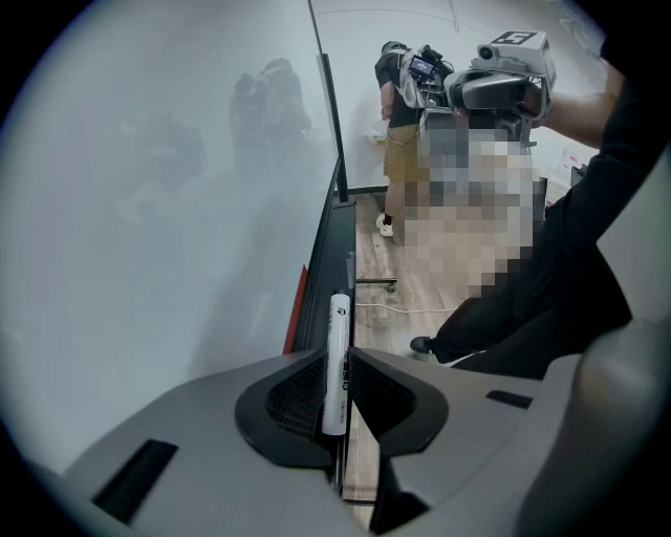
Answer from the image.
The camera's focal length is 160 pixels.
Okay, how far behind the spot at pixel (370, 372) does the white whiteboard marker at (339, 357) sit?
By about 3 centimeters.
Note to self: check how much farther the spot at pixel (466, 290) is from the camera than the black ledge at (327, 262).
The spot at pixel (466, 290) is farther by 74 centimeters.
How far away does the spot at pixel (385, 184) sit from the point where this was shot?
The camera is 167 centimeters from the spot at pixel (385, 184).
